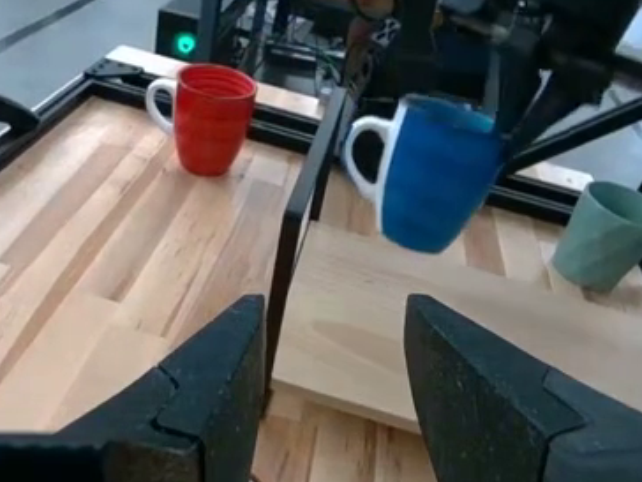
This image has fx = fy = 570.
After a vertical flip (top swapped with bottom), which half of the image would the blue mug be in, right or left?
Right
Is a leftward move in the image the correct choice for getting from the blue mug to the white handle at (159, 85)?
Yes
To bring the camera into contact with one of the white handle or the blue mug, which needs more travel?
The white handle
